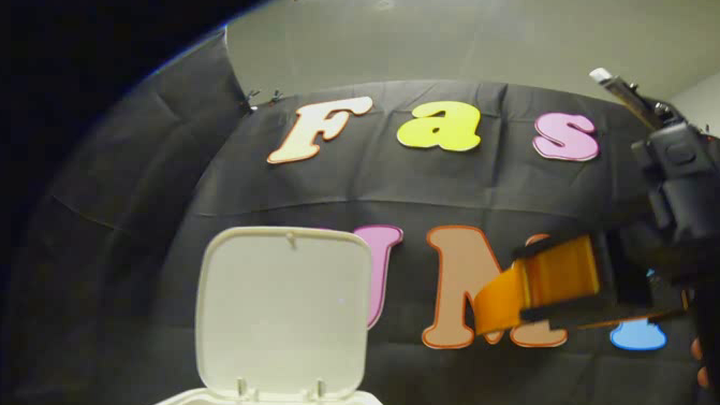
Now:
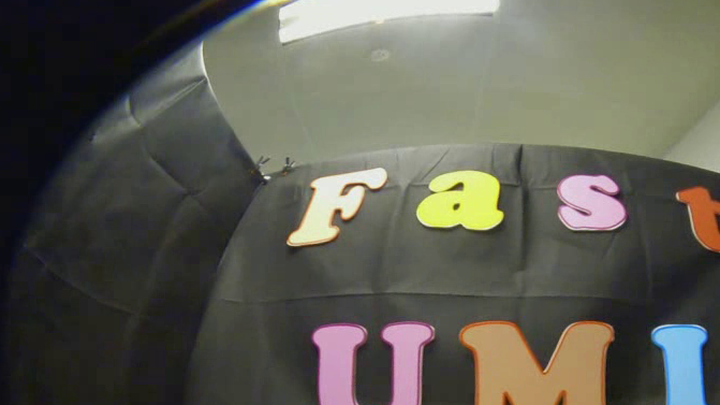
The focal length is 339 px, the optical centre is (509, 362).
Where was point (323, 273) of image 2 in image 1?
[299, 185]
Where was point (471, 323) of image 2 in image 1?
[439, 226]
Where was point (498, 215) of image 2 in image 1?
[475, 139]
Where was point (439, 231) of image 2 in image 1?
[417, 150]
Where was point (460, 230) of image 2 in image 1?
[437, 150]
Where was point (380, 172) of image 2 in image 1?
[366, 100]
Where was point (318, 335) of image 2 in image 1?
hidden
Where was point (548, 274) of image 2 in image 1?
[517, 192]
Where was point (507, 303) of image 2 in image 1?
[474, 213]
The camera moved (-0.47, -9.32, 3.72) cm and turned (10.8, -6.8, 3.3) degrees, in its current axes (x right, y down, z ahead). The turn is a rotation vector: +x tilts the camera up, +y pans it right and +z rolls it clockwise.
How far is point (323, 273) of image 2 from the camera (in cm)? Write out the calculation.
In image 1: (299, 185)
Lens distortion: too large to triangulate
Depth by eye ≈ 72.1 cm
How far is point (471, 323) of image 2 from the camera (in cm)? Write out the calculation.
In image 1: (439, 226)
Lens distortion: too large to triangulate
Depth by eye ≈ 71.0 cm
